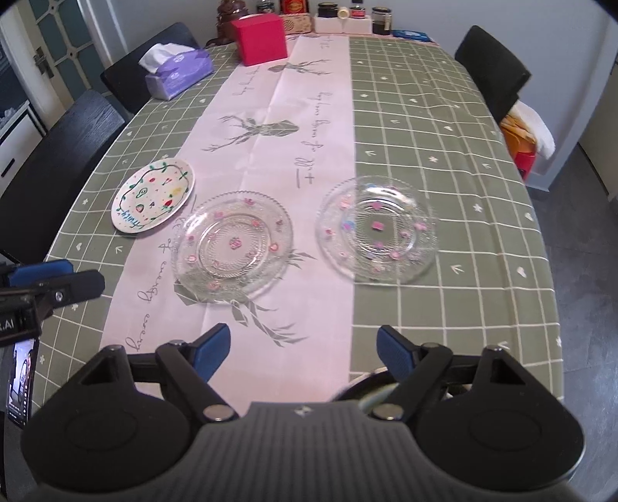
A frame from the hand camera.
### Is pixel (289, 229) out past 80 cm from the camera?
no

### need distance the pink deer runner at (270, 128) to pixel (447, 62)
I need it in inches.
23.2 in

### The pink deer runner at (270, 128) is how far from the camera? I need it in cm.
45.2 cm

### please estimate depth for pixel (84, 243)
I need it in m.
0.365 m

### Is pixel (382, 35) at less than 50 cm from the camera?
no

